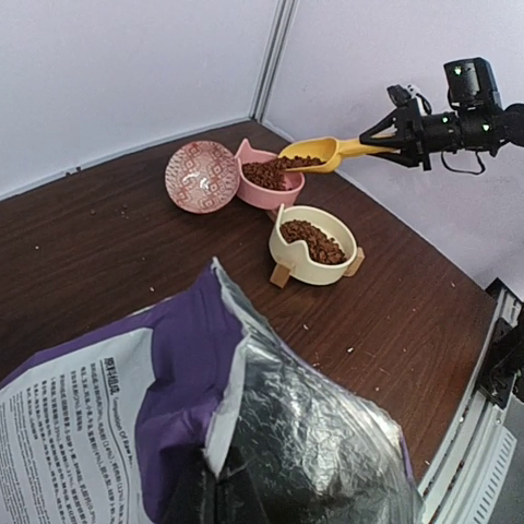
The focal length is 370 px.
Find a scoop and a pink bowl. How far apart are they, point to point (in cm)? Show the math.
Scoop: pixel (331, 150), depth ≈ 54.5 cm
Pink bowl: pixel (203, 171), depth ≈ 58.1 cm
Gap across the image ≈ 20.7 cm
Depth gap = 58.1 - 54.5 = 3.6 cm
Total distance = sqrt(gap across the image^2 + depth gap^2) = sqrt(20.7^2 + 3.6^2) = 21.0 cm
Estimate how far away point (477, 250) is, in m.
0.636
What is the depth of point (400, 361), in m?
0.456
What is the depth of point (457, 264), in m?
0.682
